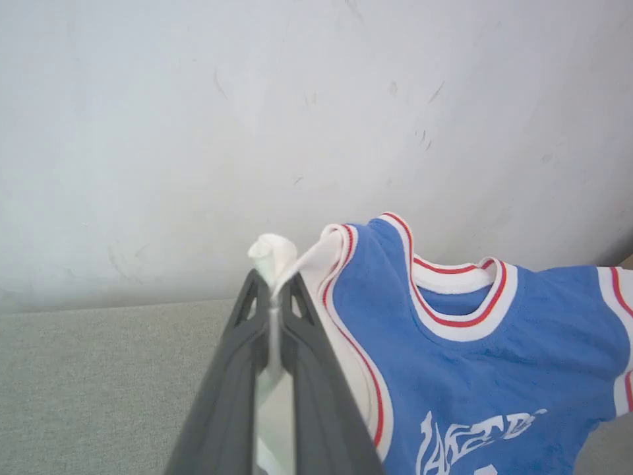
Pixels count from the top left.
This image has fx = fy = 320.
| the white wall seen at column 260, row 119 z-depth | 35.8 centimeters |
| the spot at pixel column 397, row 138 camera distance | 43.1 centimeters |
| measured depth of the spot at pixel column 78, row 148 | 31.9 centimeters |
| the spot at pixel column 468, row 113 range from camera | 43.8 centimeters |
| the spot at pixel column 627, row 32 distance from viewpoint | 42.6 centimeters |
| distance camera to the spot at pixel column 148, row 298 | 50.0 centimeters |
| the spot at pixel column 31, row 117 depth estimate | 28.6 centimeters |
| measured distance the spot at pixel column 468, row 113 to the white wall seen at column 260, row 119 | 27.4 centimeters |
